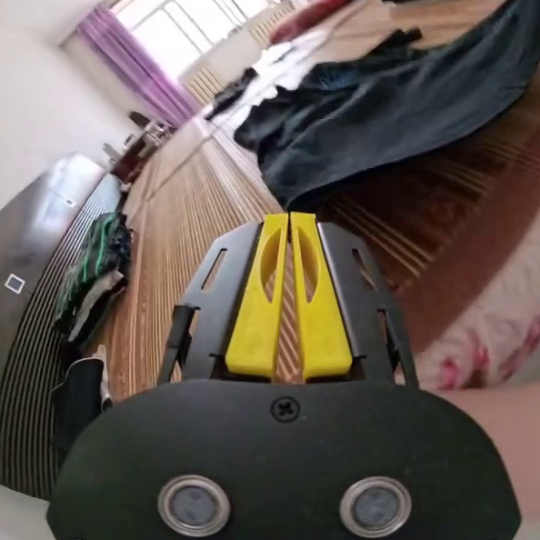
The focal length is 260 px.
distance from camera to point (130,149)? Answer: 202.1 cm.
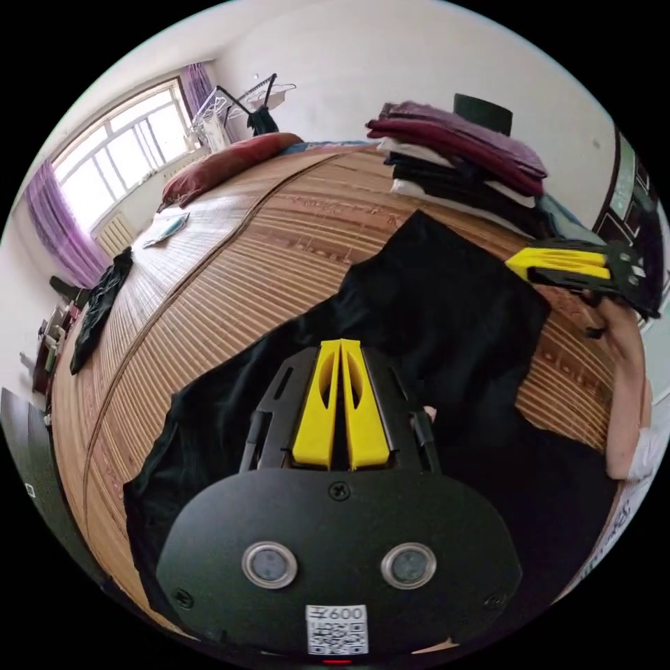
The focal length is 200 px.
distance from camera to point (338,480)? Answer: 4.8 cm.
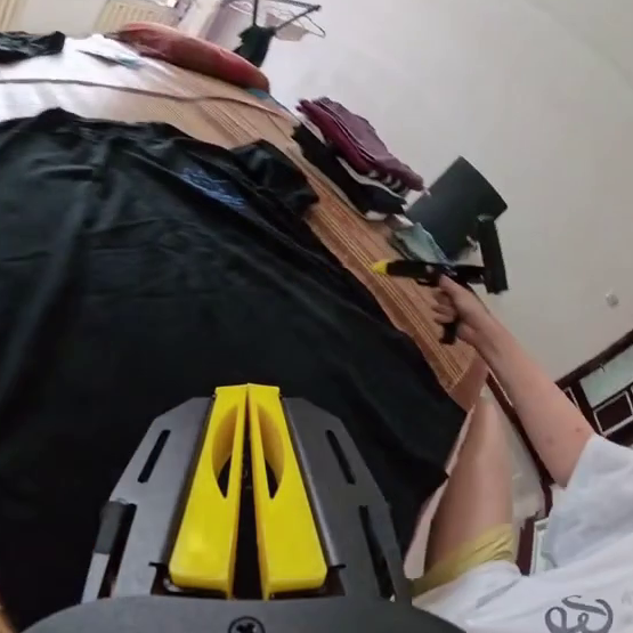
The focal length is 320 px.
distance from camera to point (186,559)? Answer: 5.0 cm.
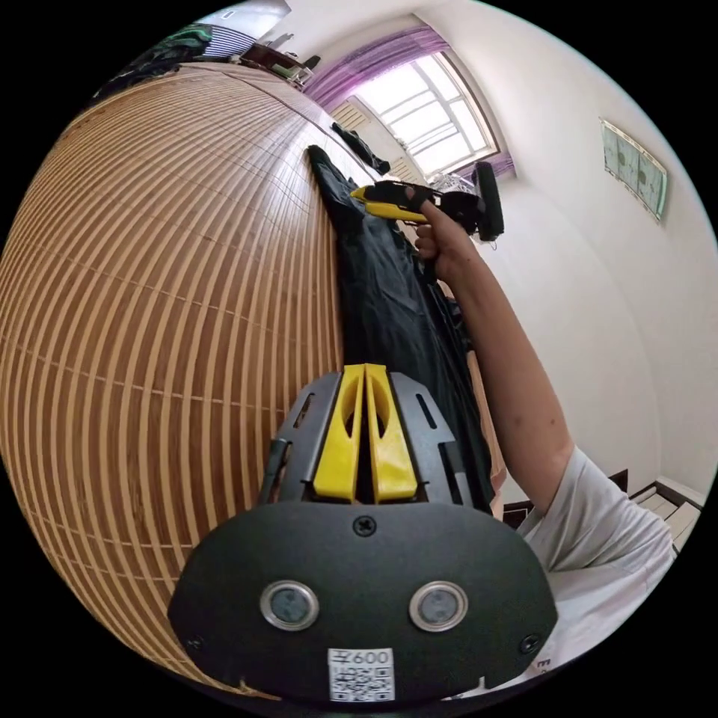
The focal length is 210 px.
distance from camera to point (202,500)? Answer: 8.7 cm.
